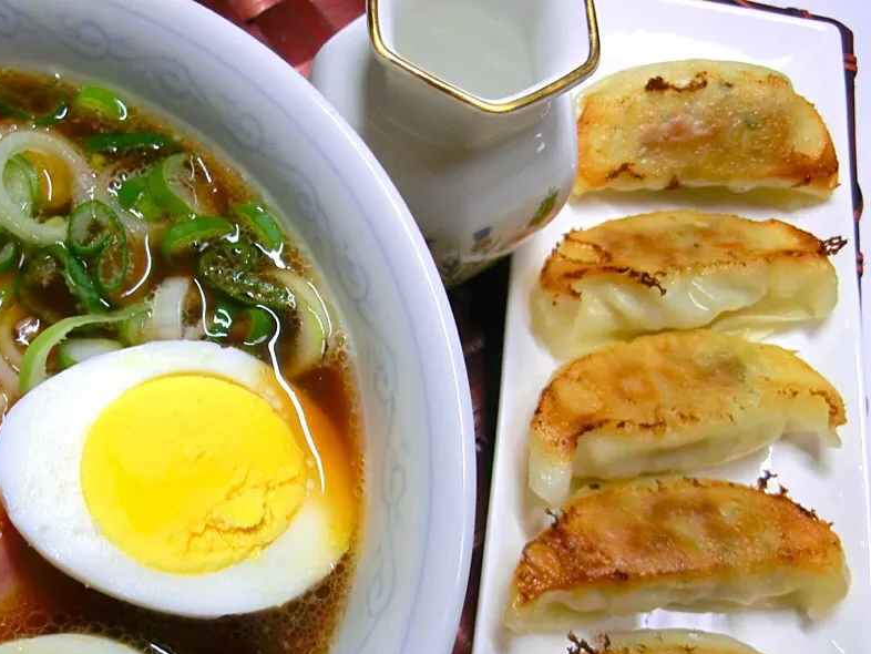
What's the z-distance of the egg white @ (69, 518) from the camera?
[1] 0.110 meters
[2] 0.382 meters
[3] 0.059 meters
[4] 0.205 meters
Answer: 4
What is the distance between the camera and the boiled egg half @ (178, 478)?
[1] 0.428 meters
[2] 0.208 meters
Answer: 2
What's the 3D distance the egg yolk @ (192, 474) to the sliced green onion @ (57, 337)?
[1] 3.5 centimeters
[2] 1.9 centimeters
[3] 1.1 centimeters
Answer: 1
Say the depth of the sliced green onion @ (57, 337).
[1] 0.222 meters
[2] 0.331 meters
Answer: 1
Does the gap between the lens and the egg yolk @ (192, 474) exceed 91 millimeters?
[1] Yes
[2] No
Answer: 1
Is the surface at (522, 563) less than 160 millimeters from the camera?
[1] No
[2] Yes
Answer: 1
